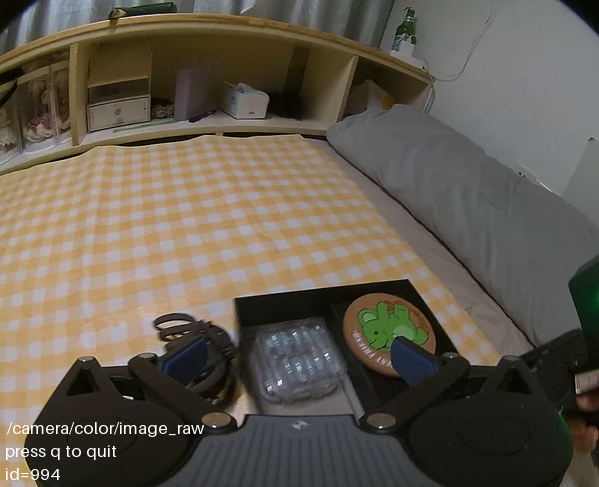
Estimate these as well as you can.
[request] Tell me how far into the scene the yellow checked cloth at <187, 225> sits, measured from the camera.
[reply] 38.7 centimeters
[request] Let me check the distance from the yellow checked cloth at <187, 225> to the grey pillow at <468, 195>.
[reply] 52.4 centimeters
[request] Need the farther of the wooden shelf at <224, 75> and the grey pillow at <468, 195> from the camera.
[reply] The wooden shelf
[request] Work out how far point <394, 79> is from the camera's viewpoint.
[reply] 85.5 centimeters
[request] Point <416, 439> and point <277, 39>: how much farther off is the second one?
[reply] 61.5 centimeters
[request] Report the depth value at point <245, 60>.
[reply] 68.4 centimeters
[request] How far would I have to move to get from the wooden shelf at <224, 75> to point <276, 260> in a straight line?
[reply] 70.8 centimeters
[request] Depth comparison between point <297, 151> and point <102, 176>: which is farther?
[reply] Point <297, 151>
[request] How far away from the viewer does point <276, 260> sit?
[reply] 37.8 centimeters
